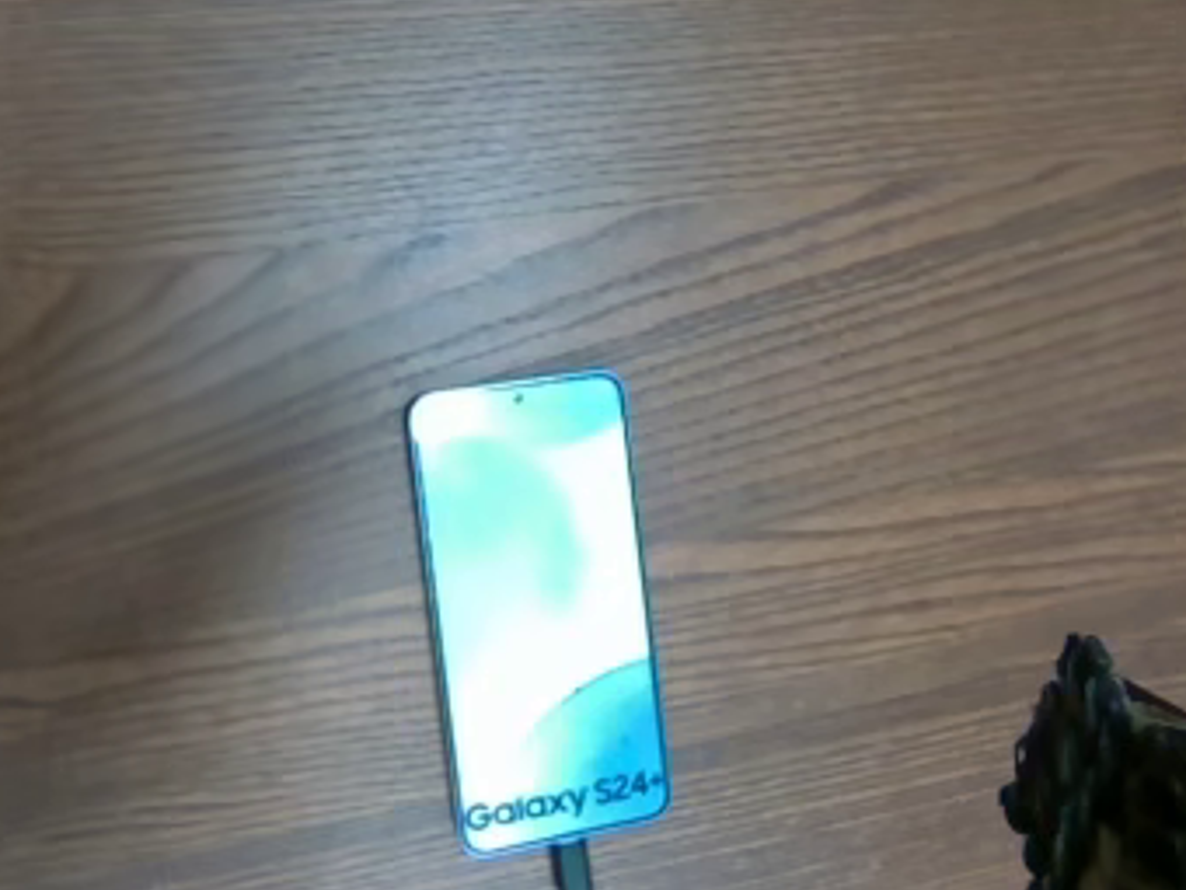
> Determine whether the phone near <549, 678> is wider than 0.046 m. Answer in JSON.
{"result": true}
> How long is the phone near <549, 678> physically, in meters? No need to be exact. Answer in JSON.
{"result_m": 0.16}
